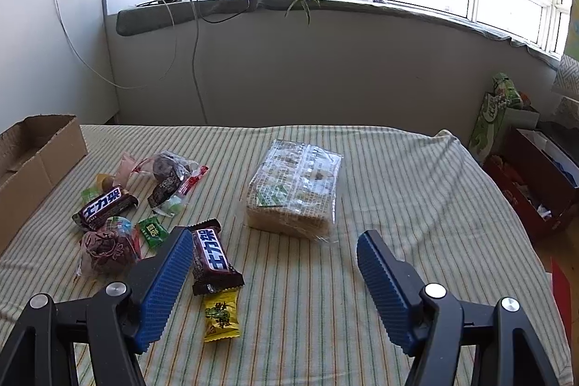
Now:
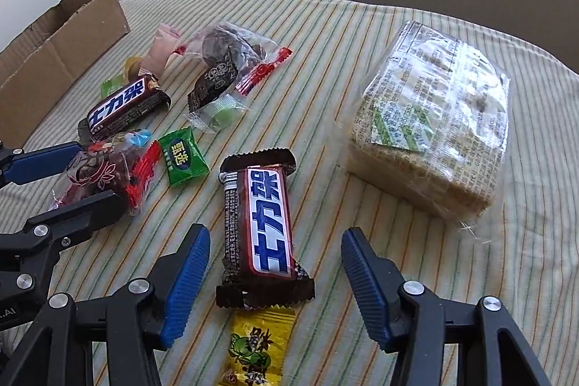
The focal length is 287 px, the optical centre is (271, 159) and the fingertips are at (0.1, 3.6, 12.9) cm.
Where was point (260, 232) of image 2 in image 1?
[209, 254]
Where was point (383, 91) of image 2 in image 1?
[259, 180]
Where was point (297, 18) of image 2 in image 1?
[208, 145]
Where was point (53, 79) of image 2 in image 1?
[41, 184]
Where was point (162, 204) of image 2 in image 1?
[147, 257]
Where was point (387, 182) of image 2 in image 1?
[269, 225]
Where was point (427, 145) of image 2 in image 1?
[284, 201]
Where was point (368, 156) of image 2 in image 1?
[256, 213]
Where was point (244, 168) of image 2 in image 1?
[194, 230]
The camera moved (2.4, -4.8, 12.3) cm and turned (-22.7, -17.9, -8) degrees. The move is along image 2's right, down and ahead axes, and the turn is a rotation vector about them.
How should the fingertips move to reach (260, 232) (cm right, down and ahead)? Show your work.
Match in image 1: (209, 254)
Lens distortion: too large to triangulate
Estimated depth: about 11.5 cm
Right of the camera = (x - centre x) * depth / focal length = (260 - 271) * 11.5 / 287 = -0.4 cm
Down from the camera = (y - centre y) * depth / focal length = (232 - 159) * 11.5 / 287 = 2.9 cm
Offset = (right, down, depth) - fingertips = (-0.4, 2.9, 11.5) - (0.1, 3.6, 12.9) = (-0.5, -0.7, -1.4) cm
If I closed now, would that point be between the fingertips? maybe
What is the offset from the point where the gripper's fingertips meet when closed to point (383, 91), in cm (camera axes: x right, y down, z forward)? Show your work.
Match in image 1: (259, 180)
Lens distortion: too large to triangulate
Estimated depth: about 12.6 cm
Right of the camera: about 5.3 cm
Down from the camera: about -3.2 cm
Offset = (right, down, depth) - fingertips = (5.3, -3.2, 12.6) - (0.1, 3.6, 12.9) = (5.2, -6.8, -0.3) cm
If I closed now, would that point be between the fingertips? no
